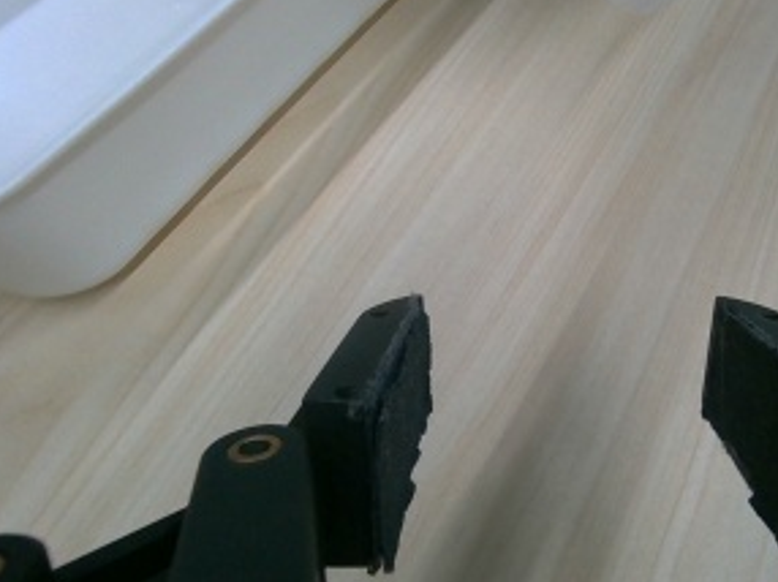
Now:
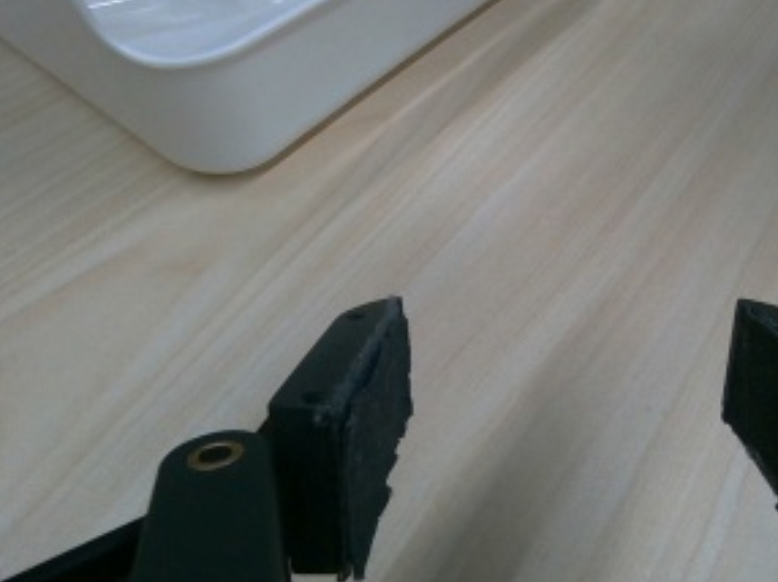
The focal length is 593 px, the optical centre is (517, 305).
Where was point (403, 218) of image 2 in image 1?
[284, 309]
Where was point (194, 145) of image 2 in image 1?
[24, 275]
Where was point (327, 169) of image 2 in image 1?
[196, 262]
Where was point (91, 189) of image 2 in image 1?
out of view
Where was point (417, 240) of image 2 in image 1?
[300, 333]
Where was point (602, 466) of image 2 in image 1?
[519, 574]
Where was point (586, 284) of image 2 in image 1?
[492, 355]
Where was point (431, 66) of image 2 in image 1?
[306, 114]
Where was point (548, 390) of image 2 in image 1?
[455, 492]
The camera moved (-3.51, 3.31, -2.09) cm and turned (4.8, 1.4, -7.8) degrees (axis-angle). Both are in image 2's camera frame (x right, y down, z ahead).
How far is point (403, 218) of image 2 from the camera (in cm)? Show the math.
In image 1: (284, 309)
Lens distortion: small
Without the rotation = (284, 309) rotated by (-4.8, -1.4, 7.8) degrees = (265, 326)
Disparity in x = 265 - 403 = -138 px
Pixels from centre = 265 - 517 = -252 px
Depth = (focal length * move right - pixels from centre * move ahead) / disparity = (593 * (-3.51) - (-252) * (-2.09)) / (-138) = (-2081.43 - 526.68) / (-138) = -2608.11 / (-138) = 18.9 cm
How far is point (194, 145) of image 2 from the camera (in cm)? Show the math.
In image 1: (24, 275)
Lens distortion: small
Without the rotation = (24, 275) rotated by (-4.8, -1.4, 7.8) degrees = (7, 256)
Disparity in x = 7 - 194 = -187 px
Pixels from centre = 7 - 517 = -510 px
Depth = (focal length * move right - pixels from centre * move ahead) / disparity = (593 * (-3.51) - (-510) * (-2.09)) / (-187) = (-2081.43 - 1065.9) / (-187) = -3147.33 / (-187) = 16.8 cm
